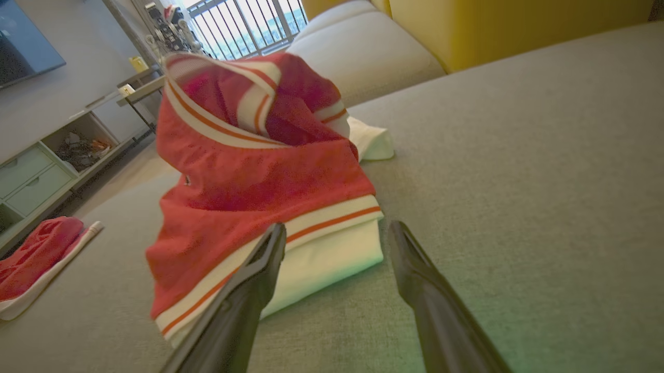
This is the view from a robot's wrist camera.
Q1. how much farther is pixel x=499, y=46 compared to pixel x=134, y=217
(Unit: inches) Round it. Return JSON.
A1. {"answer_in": 4}

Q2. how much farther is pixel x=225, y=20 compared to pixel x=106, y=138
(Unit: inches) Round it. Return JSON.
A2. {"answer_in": 46}

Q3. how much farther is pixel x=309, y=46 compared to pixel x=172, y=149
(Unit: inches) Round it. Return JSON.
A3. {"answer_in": 34}

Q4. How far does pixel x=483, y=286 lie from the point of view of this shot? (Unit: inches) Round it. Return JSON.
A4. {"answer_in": 5}

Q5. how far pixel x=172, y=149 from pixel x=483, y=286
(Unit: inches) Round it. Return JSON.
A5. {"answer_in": 8}

